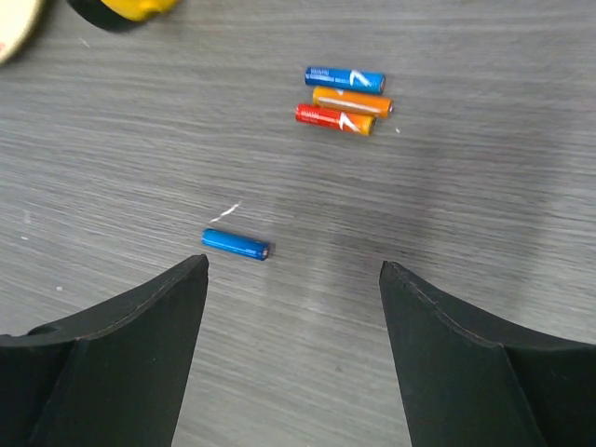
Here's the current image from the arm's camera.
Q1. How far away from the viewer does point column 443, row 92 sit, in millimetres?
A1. 184 mm

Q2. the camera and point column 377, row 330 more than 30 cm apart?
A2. No

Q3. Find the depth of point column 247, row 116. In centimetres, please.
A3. 22.3 cm

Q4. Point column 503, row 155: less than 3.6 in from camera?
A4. No

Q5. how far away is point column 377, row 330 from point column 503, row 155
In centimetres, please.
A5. 10.8 cm

